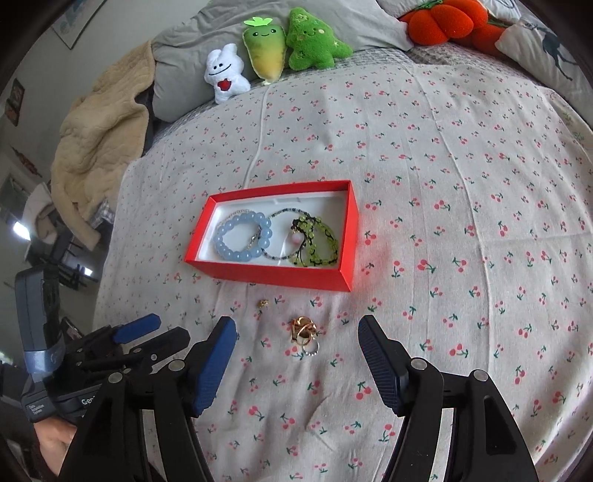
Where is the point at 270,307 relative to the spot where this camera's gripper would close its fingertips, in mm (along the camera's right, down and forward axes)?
(-32, 16, 120)

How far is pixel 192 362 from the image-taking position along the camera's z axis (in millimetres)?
74

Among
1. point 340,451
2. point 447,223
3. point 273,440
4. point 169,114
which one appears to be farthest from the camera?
point 169,114

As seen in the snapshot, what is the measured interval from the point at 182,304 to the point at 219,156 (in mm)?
298

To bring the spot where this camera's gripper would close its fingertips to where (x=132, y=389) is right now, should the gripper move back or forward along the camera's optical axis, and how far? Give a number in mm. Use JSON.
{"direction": "back", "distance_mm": 71}

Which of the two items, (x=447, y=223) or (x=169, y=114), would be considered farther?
(x=169, y=114)

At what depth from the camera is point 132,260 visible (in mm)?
403

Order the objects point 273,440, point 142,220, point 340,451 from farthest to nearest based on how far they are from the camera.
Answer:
point 142,220, point 273,440, point 340,451

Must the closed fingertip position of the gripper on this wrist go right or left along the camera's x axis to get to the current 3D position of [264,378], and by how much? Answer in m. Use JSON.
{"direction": "left", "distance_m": 0.036}

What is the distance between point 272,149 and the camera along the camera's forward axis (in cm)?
35.7

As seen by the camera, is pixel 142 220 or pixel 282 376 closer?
pixel 282 376

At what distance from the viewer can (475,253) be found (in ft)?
0.596

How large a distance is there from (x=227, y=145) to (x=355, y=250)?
0.342 m

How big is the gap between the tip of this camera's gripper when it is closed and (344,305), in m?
0.101

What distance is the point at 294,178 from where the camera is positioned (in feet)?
0.991

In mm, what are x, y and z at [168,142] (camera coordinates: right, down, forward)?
(-348, -314, 485)

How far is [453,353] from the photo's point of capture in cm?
15.6

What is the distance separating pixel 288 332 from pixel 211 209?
0.184 metres

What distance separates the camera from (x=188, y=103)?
0.614 metres

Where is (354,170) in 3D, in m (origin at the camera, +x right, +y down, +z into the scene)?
(0.072, -0.114, 0.271)

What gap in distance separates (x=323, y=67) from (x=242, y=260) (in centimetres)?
55.1

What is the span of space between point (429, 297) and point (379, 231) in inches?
3.56

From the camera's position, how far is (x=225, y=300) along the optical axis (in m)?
0.273

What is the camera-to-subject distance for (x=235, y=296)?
0.887 feet

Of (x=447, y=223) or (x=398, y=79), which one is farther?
(x=398, y=79)

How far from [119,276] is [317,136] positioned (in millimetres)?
505

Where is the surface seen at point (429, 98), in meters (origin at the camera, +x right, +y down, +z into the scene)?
(0.223, -0.274, 0.267)
